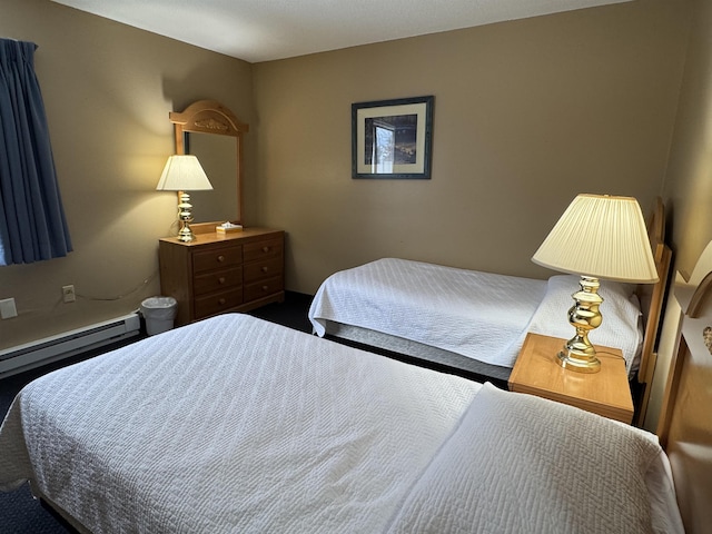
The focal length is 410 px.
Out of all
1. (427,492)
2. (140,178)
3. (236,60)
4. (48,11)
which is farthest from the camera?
(236,60)

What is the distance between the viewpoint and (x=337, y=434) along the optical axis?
3.85 feet

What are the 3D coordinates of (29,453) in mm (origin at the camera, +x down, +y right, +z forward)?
(606, -1063, 1323)

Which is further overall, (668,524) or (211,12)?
(211,12)

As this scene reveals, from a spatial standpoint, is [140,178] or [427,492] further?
[140,178]

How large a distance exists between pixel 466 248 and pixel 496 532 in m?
2.82

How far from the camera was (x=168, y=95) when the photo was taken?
343 centimetres

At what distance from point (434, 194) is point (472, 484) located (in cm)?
286

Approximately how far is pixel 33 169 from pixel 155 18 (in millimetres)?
1395

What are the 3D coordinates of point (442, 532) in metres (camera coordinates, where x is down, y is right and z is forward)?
(0.47, 0.15, 0.72)

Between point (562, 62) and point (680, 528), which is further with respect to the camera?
point (562, 62)

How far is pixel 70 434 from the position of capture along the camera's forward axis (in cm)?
116

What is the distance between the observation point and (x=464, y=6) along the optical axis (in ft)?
8.89

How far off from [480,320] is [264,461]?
161 cm

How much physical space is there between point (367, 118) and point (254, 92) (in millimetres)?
1387

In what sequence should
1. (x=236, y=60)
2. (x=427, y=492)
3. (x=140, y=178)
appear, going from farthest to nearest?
(x=236, y=60) > (x=140, y=178) > (x=427, y=492)

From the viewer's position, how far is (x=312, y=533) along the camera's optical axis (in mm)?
846

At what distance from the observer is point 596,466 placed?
32.7 inches

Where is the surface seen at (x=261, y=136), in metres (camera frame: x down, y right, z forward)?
(-1.37, -0.98, 4.26)

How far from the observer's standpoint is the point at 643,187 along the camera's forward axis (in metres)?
2.72

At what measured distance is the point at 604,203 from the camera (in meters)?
1.40

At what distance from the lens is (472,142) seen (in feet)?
10.5

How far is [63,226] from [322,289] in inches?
70.7
